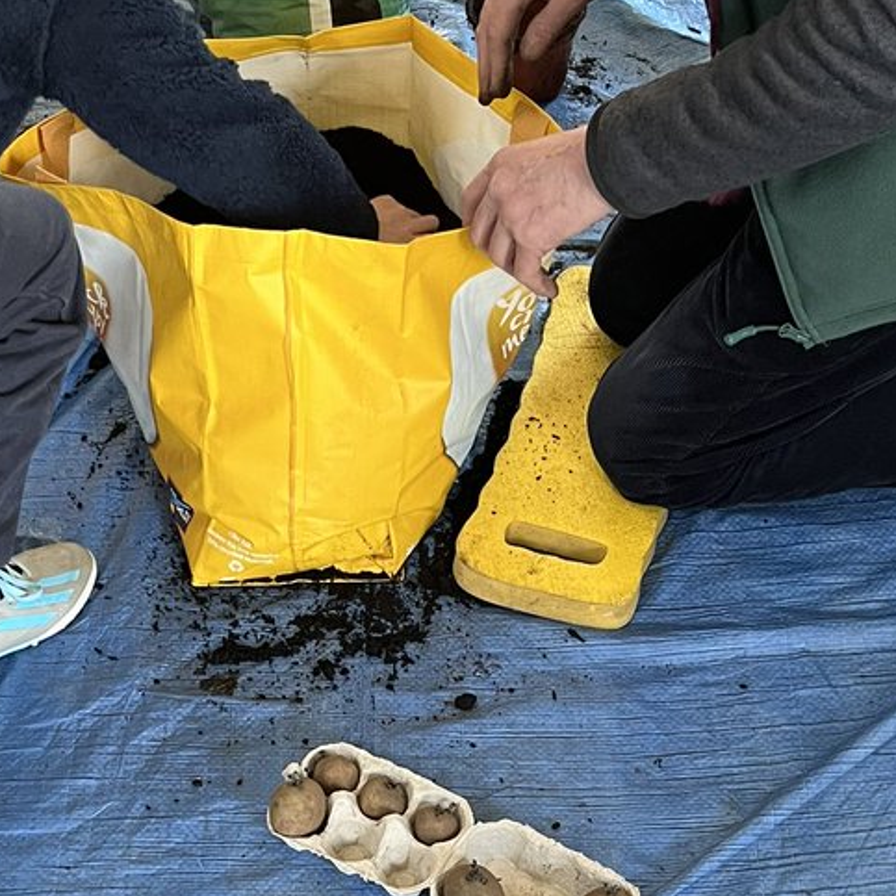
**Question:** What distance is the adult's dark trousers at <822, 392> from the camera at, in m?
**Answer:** 1.38

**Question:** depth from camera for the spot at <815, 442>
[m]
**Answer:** 1.45

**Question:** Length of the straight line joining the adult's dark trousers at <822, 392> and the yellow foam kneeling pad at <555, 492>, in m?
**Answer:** 0.22

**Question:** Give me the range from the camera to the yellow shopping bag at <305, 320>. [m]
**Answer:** 1.27

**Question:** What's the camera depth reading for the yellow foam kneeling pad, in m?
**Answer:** 1.47

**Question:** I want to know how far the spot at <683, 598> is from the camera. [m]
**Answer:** 1.46

